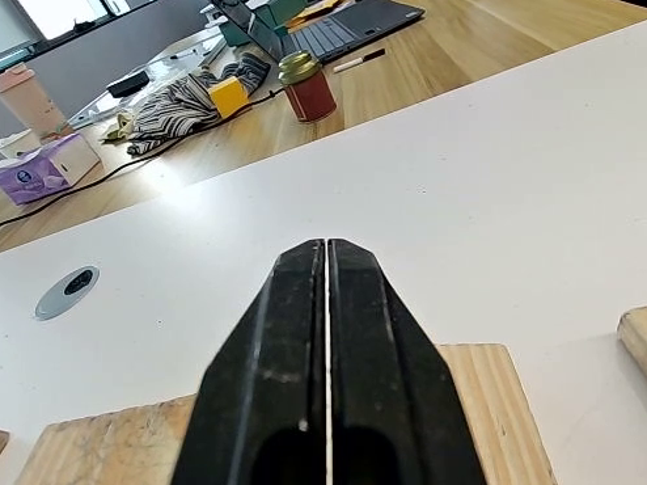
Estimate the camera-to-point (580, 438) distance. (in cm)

13.5 cm.

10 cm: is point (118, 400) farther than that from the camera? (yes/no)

Yes.

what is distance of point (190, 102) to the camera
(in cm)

64.8 cm.

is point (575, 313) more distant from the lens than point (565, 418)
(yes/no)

Yes.

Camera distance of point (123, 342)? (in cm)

27.0 cm.

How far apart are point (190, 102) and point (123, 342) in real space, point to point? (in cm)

48.8 cm.

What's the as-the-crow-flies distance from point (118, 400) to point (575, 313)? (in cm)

24.0 cm.

